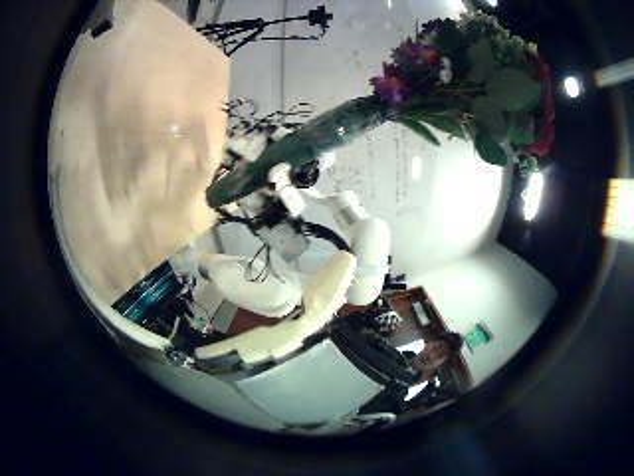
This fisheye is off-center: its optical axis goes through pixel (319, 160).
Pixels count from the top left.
Question: Does the spot at pixel (214, 96) lie farther from the camera than the spot at pixel (319, 96)?
A) No
B) Yes
Answer: A

Question: What is the distance between the camera and the spot at pixel (294, 215)?
A) 0.112 m
B) 0.169 m
Answer: B

Question: Estimate depth: the spot at pixel (367, 44).
A) 1.005 m
B) 0.679 m
C) 1.489 m
D) 0.458 m
Answer: A

